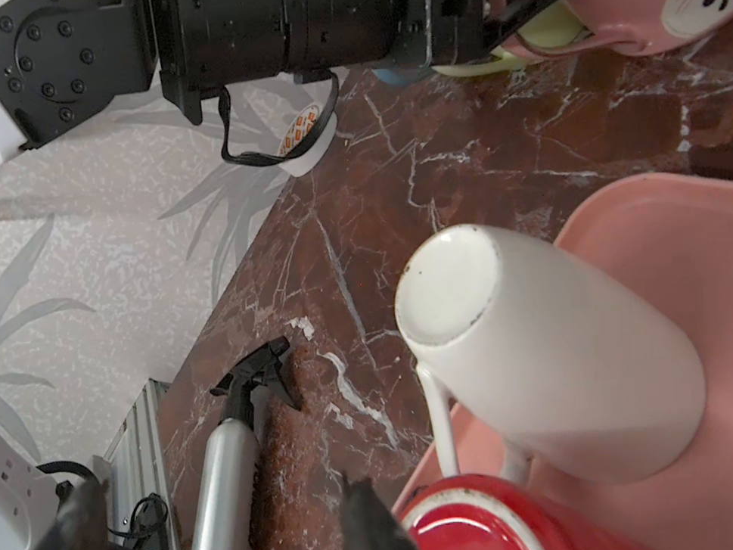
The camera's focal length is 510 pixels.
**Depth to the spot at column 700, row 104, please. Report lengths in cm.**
31.7 centimetres.

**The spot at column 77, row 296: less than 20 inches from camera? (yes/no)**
No.

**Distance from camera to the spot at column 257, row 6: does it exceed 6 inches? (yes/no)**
Yes.

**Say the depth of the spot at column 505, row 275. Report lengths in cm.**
21.1 centimetres.

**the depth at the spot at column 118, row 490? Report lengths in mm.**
651 millimetres.

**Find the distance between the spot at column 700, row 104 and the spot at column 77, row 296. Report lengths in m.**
0.684 metres.

